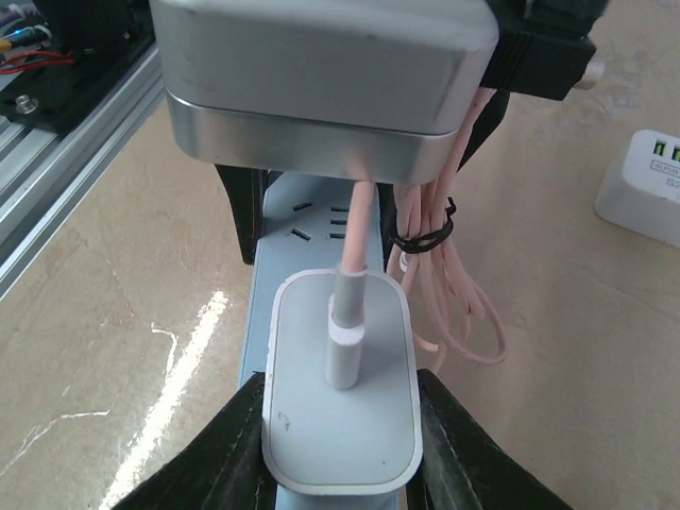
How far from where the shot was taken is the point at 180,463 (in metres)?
0.059

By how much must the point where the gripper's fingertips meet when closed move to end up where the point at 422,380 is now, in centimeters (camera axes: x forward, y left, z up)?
(-0.8, -1.7, 0.6)

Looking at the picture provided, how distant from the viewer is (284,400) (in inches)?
3.23

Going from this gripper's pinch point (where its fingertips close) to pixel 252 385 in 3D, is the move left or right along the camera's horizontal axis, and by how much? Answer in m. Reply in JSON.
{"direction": "left", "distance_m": 0.019}

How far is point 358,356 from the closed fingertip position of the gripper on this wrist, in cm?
2.1

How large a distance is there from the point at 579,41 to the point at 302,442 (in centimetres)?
7.9

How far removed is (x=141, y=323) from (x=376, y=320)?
0.177 m

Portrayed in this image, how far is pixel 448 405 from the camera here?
0.249 feet

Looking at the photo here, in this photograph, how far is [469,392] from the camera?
0.199m

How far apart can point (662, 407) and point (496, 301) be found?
0.086 meters

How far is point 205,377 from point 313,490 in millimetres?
149

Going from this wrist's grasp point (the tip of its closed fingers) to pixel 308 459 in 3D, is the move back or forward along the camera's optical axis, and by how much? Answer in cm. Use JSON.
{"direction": "back", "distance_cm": 1.9}

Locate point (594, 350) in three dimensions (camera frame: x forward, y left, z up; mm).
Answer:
(207, -127, -49)

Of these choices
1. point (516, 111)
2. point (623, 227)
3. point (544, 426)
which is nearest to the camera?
point (544, 426)

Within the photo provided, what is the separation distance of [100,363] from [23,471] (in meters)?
0.054

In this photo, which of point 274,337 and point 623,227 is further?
point 623,227

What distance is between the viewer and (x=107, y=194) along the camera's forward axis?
0.271 metres

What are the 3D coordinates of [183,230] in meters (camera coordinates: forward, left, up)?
(0.254, 0.096, 0.014)

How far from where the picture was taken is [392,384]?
8.4 cm

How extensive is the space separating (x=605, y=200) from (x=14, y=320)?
34.2 cm

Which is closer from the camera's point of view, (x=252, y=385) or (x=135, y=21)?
(x=252, y=385)

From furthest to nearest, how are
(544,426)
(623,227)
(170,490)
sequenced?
(623,227) > (544,426) > (170,490)

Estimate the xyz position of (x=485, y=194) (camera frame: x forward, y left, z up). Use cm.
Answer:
(25.8, -9.0, 3.6)

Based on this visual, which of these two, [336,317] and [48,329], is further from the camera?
[48,329]

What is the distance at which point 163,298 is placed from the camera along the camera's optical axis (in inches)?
9.12

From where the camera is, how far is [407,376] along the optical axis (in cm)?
8.5

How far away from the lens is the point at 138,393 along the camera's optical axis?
20.5 cm
